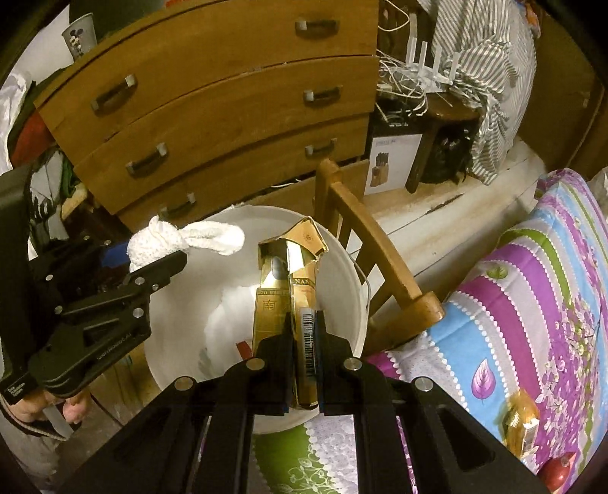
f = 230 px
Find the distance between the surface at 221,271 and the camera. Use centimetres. 34.1 cm
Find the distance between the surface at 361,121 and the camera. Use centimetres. 59.4 cm
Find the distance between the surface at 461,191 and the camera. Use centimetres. 93.8 cm
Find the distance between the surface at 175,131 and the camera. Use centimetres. 38.3 cm
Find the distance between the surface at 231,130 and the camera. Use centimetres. 45.2 cm
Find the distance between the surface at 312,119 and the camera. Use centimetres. 51.9 cm
